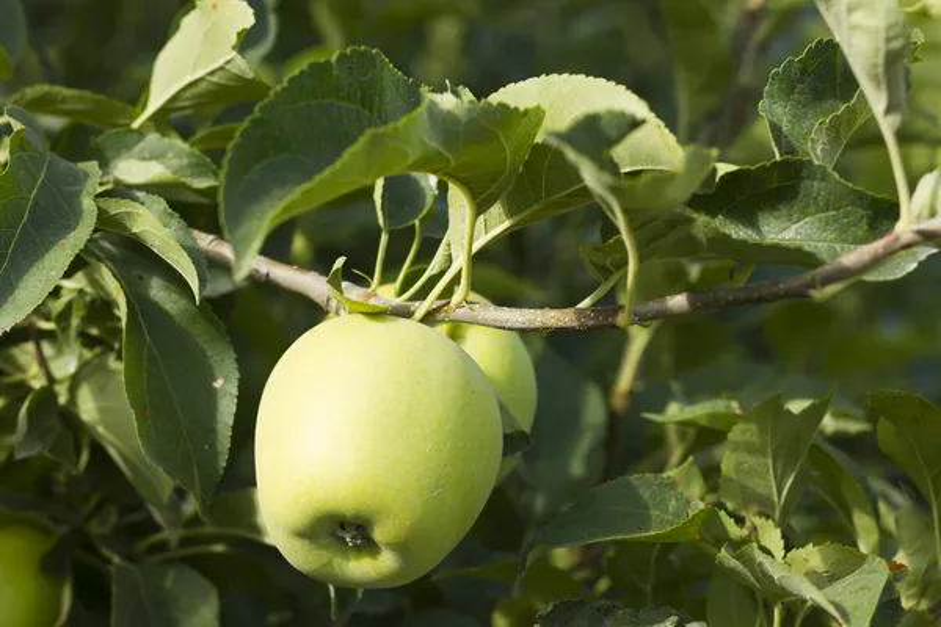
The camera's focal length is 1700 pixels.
How long is it, the green leaf at (361, 143) (millimeters)? No need to be exact. Just the number. -> 84
i wonder if the green apple at (375, 450) is wider than 40mm -> yes
please estimate depth for the green leaf at (361, 143)
Use millimeters. No need to be exact. Just the number. -> 427
How far from the camera would you say the leaf stem at (468, 243) is (millimeters)? No need to be exact. Just the number. -> 486
